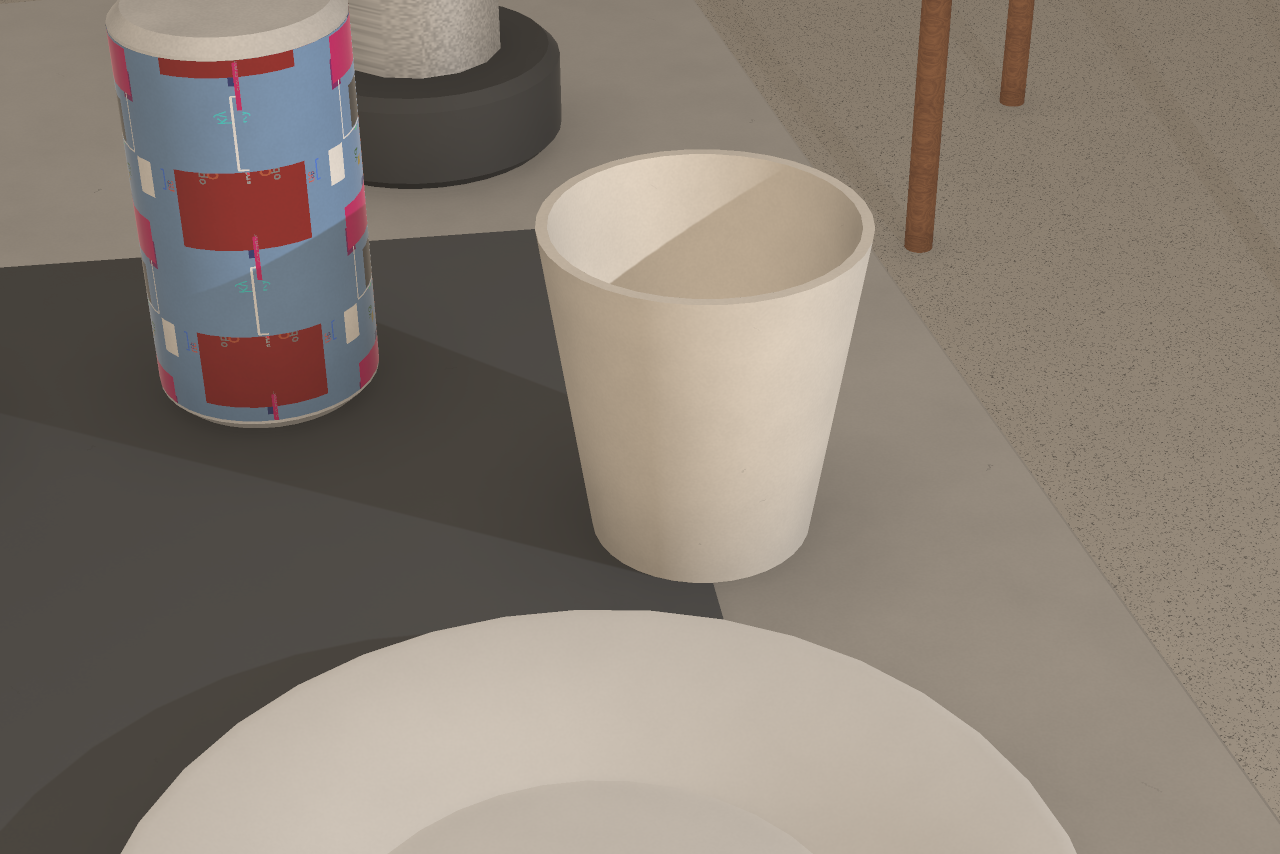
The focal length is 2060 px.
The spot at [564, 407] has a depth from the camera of 61.6 cm.
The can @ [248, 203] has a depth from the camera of 56.4 cm.
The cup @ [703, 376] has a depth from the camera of 49.7 cm.
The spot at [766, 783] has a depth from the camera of 46.8 cm.
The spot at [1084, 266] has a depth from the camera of 202.0 cm.
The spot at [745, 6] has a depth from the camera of 260.2 cm.
